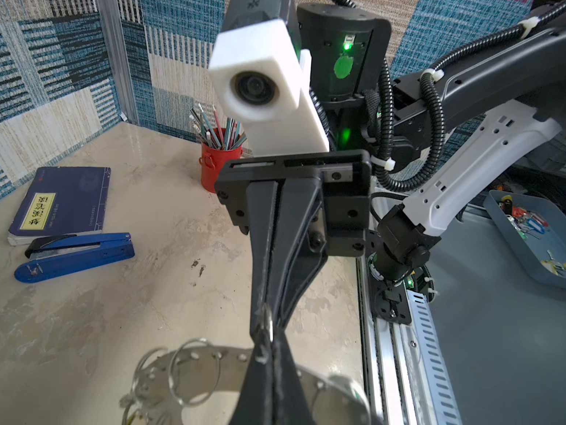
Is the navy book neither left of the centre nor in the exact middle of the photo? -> no
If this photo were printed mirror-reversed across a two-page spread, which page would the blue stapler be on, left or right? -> right
